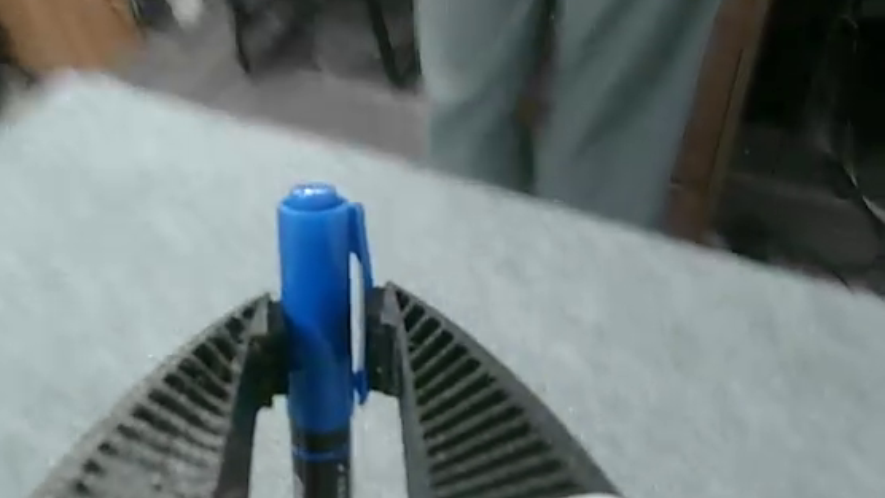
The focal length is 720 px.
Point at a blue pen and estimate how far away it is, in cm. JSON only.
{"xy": [320, 226], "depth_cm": 12.3}
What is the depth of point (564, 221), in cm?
48.5
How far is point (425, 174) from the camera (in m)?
0.533
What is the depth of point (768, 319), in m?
0.417
